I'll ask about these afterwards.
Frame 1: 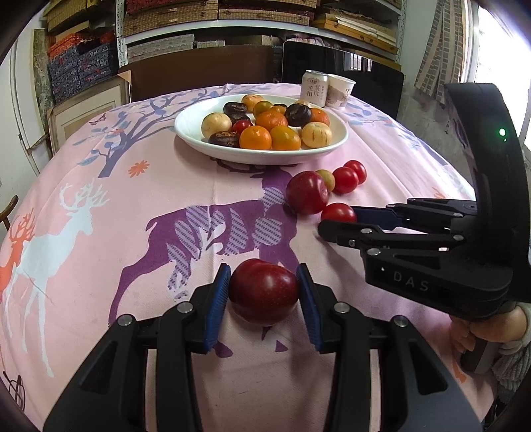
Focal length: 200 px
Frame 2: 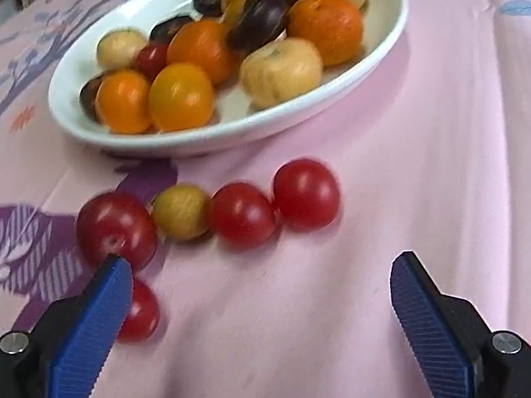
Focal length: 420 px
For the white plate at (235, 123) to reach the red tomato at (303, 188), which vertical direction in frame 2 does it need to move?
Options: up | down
down
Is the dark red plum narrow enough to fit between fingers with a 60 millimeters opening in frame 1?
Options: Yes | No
Yes
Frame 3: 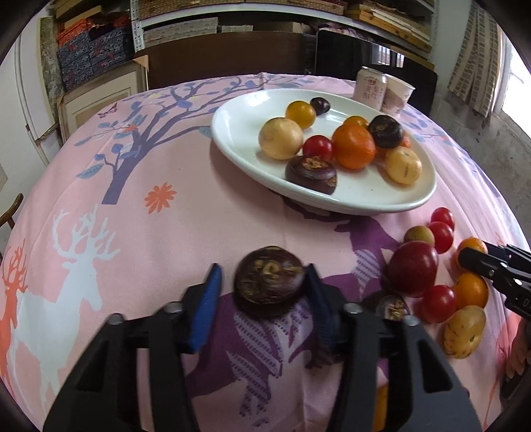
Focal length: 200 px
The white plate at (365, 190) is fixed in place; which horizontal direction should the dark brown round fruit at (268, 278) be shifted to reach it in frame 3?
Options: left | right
right
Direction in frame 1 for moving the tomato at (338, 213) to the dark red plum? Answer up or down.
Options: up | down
down
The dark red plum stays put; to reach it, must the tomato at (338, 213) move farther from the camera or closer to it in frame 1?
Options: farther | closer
closer
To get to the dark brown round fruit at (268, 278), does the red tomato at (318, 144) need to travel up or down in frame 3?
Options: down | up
down
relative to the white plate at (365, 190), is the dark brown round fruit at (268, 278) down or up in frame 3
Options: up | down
down
